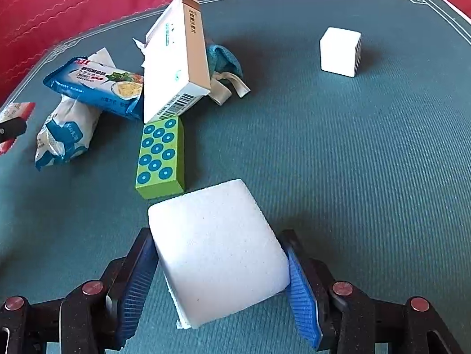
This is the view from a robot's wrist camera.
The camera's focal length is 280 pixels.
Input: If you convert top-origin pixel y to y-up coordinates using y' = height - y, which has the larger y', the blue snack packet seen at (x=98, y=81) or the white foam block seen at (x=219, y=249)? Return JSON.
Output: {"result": "the blue snack packet"}
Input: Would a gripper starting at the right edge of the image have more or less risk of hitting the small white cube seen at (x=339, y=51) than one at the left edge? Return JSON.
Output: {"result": "more"}
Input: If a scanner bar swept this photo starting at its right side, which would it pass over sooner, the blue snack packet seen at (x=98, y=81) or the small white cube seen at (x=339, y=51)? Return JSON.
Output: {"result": "the small white cube"}
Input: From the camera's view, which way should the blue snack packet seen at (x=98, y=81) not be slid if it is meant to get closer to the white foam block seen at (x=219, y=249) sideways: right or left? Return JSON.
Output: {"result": "left"}
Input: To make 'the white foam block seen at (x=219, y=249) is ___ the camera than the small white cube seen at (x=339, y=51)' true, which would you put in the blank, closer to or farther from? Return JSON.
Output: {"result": "closer to"}
